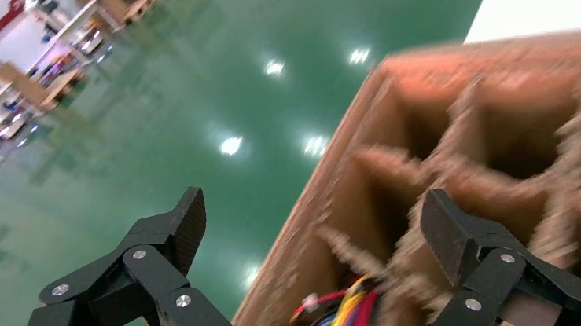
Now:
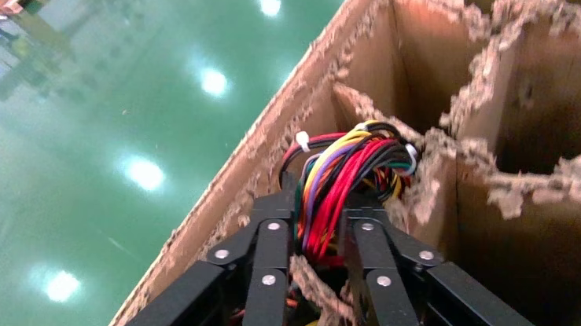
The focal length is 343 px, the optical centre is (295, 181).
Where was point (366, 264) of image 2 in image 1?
on the gripper
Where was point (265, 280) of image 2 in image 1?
out of view
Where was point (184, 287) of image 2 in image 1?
on the gripper
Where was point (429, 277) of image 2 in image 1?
on the gripper
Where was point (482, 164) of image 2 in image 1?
[417, 293]
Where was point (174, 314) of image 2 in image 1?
on the gripper
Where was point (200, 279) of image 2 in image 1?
on the gripper
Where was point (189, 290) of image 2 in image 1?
on the gripper
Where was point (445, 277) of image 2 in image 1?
on the gripper
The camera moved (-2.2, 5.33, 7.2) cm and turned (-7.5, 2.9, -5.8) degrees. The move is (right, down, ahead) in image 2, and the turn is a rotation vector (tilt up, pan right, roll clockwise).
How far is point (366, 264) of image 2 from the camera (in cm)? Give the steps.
Match in image 1: it moves with the camera, so can't triangulate
Depth ≈ 10.2 cm
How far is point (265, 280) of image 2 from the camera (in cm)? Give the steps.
Match in image 1: out of view, so can't triangulate
Depth ≈ 9.4 cm
